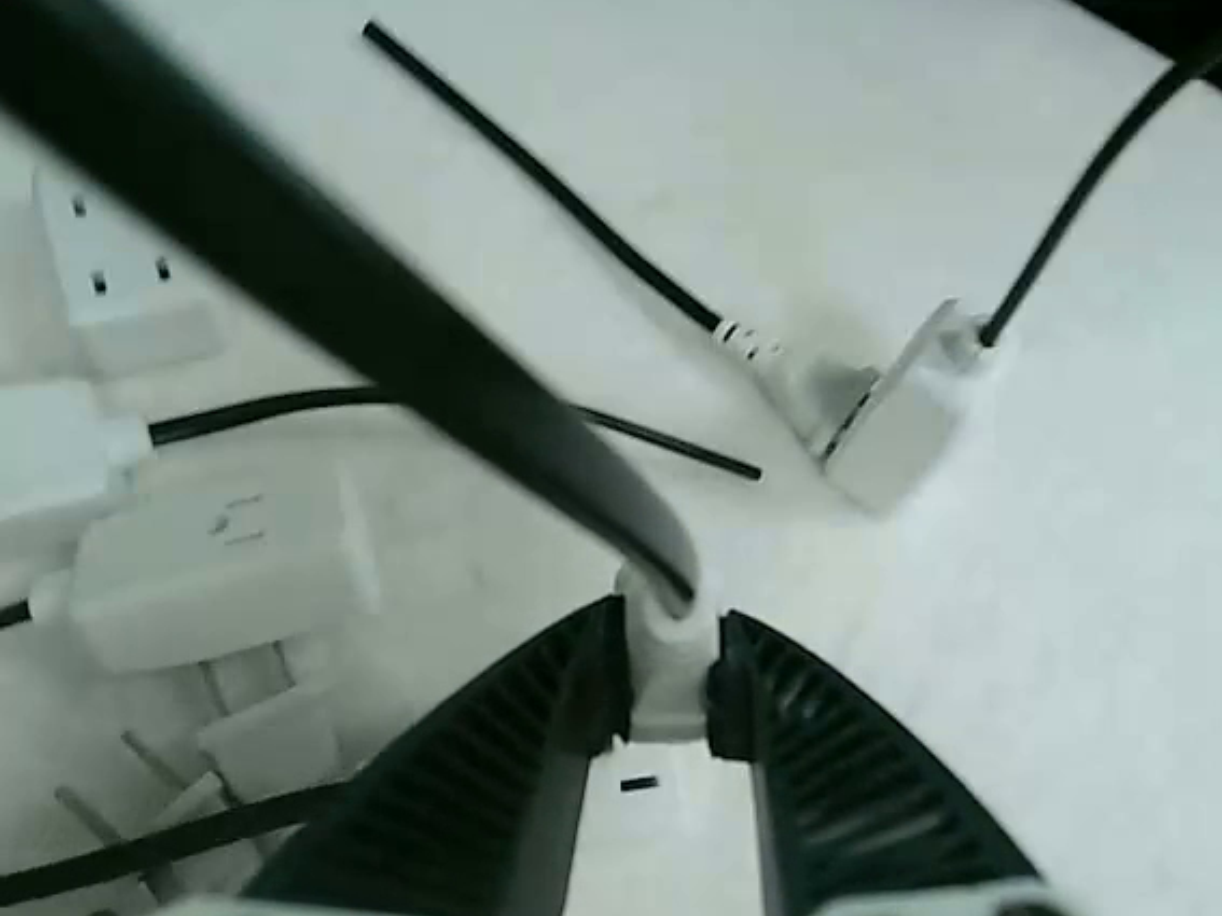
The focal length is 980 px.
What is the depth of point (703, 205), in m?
0.265
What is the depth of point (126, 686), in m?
0.183
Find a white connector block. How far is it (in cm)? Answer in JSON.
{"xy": [884, 419], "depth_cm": 20.2}
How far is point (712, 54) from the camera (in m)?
0.290
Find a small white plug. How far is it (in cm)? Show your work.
Pixel: (664, 684)
Edge pixels: (629, 656), (717, 649)
Apparent size = √((717 − 629)² + (656 − 649)²) = 88 px
Physical size ≈ 1.2 cm
Depth = focal length × physical size ÷ apparent size = 980 × 1.2 ÷ 88 = 13.4 cm
